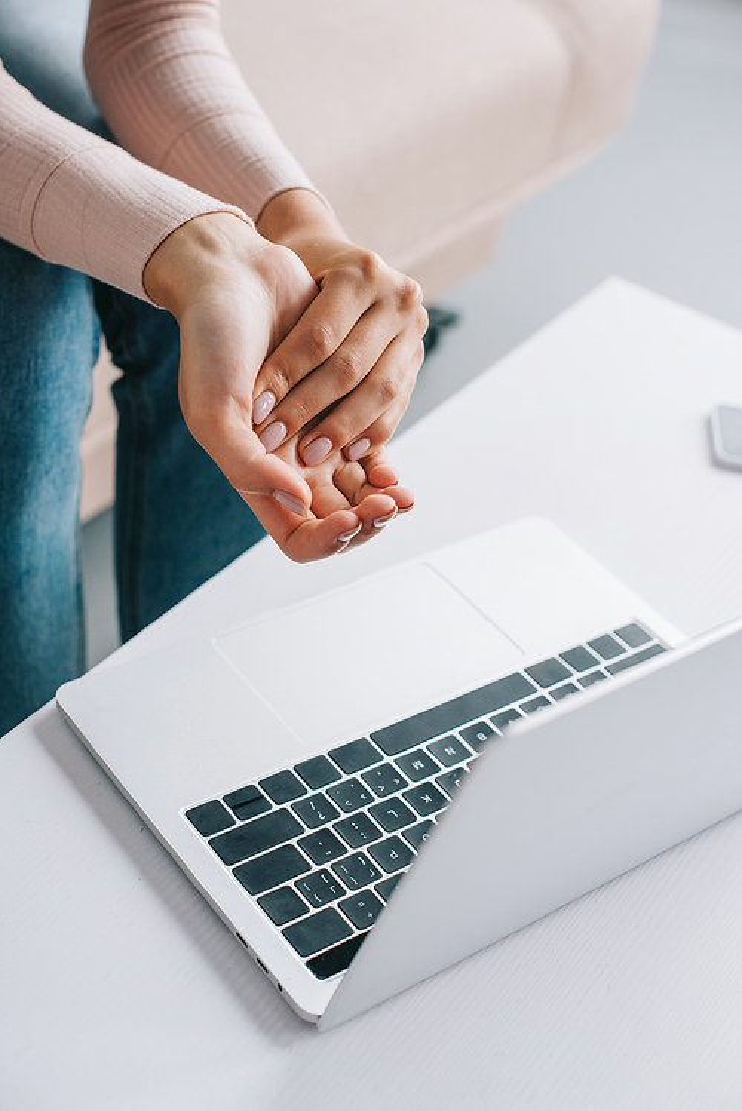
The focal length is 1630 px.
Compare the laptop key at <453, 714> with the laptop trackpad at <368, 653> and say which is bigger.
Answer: The laptop trackpad
